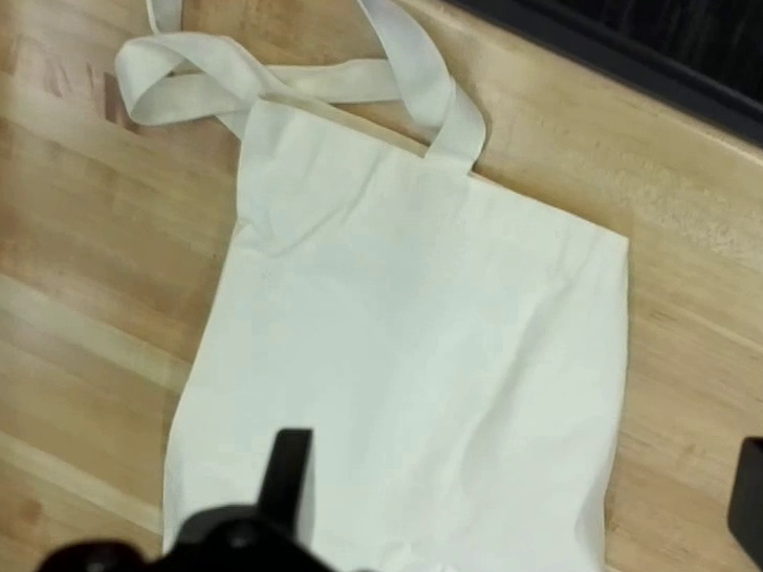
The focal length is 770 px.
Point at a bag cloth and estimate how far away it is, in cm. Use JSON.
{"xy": [415, 333], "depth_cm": 42.0}
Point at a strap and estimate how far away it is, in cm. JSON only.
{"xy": [164, 97], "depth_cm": 42.6}
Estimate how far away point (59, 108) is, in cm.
45.1
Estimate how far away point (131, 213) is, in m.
0.468
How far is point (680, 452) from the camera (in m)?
0.455
